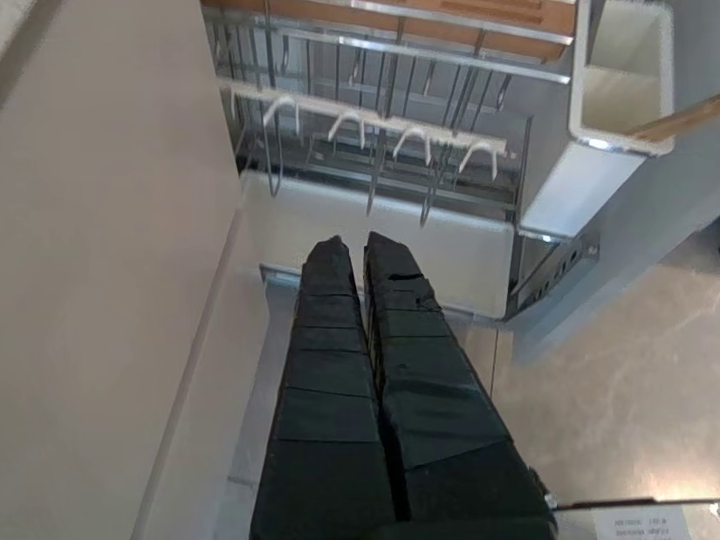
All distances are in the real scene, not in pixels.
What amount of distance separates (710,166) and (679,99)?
0.098 meters

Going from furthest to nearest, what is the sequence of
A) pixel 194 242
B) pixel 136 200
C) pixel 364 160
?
1. pixel 364 160
2. pixel 194 242
3. pixel 136 200

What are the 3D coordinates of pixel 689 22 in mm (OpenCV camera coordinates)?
(277, -210, 512)

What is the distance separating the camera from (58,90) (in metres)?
0.215

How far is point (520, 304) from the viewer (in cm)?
78.2

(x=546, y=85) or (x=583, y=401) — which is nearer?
(x=546, y=85)

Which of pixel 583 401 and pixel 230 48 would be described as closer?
pixel 230 48

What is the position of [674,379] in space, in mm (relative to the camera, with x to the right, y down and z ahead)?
(501, 178, 958)

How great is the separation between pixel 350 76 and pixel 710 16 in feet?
0.980

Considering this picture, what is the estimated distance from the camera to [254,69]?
22.32 inches

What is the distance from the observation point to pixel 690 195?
44.8 cm

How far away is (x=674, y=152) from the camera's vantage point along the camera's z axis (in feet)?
1.575

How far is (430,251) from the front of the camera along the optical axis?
816 mm

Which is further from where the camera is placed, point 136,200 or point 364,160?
point 364,160

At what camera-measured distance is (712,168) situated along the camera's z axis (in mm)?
428

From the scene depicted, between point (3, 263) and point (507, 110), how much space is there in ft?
1.590

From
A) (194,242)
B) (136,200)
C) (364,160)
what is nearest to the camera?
(136,200)

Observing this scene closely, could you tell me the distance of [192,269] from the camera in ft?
1.407

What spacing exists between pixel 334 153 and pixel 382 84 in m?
0.207

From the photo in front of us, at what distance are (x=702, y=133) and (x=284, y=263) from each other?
50.3 cm

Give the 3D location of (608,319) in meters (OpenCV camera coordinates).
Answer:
(0.412, 0.085, 0.992)

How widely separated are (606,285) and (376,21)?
0.337m

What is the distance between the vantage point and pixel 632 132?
445mm
